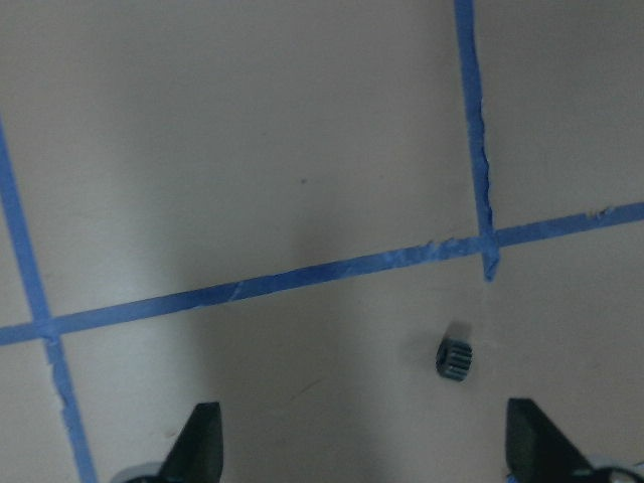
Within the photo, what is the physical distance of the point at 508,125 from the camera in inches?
9.66

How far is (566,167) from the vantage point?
25.0 cm

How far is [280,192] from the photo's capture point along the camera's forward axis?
0.246 metres

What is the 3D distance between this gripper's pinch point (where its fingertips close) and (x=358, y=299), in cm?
9.9

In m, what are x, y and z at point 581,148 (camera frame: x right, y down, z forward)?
(0.137, -0.051, 0.249)

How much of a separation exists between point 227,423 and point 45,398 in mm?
101

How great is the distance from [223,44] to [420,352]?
194 millimetres

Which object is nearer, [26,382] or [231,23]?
[231,23]

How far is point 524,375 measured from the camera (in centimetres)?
26.6

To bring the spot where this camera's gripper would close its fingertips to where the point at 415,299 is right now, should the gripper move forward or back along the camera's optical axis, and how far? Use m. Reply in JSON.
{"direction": "forward", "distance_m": 0.097}

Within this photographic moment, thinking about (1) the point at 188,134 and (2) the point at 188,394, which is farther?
(2) the point at 188,394

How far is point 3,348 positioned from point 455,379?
0.813 feet

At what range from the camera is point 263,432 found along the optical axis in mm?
265

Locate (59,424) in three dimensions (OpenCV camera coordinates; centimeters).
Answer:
(-14.8, 10.1, 25.9)

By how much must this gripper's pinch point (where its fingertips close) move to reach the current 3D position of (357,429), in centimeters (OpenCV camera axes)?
(0.6, 4.9, 10.6)

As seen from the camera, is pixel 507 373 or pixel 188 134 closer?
pixel 188 134

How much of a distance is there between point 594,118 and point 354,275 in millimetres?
152

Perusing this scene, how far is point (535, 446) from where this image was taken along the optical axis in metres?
0.124

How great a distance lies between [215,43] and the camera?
23.4 centimetres

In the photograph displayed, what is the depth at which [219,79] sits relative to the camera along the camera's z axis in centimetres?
23.6

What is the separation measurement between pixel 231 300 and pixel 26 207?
0.116 meters

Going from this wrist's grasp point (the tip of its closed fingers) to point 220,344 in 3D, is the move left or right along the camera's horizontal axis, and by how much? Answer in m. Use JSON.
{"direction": "left", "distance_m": 0.069}

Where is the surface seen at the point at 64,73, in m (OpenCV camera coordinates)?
(-0.130, -0.085, 0.233)

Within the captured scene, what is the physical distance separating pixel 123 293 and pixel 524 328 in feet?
0.727

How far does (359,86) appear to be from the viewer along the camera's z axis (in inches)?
9.43
